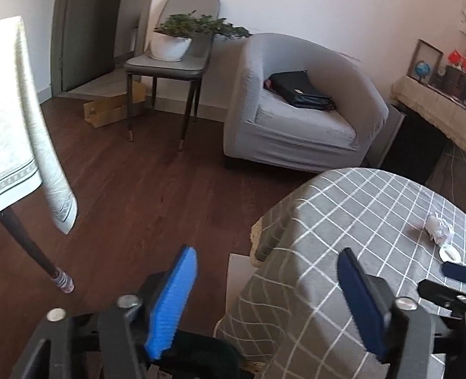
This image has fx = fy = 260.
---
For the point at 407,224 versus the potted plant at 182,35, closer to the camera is the point at 407,224.
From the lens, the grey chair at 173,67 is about 114.0 cm away.
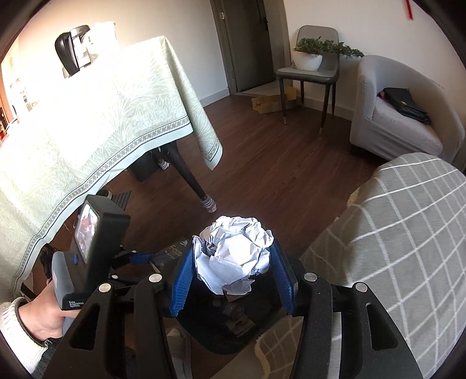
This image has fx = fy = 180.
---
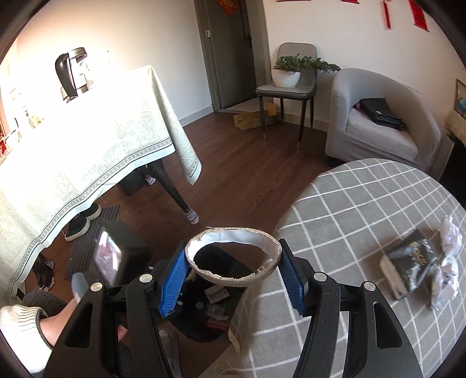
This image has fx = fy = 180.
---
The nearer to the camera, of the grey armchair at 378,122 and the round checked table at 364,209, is the round checked table.
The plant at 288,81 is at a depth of 106.8 cm.
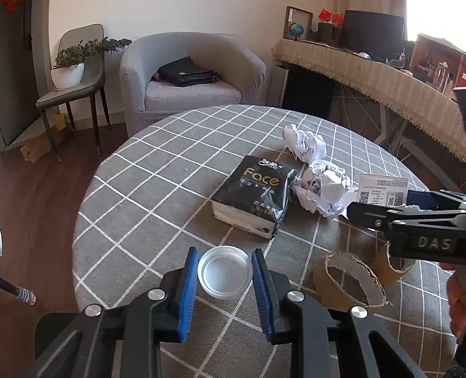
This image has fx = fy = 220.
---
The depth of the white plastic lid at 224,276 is 10.3 cm.
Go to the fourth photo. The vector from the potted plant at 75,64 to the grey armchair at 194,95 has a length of 75.8 cm.
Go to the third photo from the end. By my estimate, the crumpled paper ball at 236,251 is 9.6 cm from the camera.
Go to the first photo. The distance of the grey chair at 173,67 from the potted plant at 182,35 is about 17.0 cm.
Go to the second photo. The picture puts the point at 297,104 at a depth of 145.7 cm.
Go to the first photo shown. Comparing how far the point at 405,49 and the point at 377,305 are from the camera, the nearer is the point at 377,305.
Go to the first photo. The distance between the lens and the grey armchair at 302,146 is 112.4 cm.
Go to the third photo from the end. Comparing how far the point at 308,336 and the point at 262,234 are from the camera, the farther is the point at 262,234.
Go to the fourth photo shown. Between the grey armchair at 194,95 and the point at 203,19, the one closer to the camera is the grey armchair at 194,95.
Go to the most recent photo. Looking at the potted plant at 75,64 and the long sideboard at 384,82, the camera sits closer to the long sideboard.
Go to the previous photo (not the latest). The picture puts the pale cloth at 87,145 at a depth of 33.7 cm.
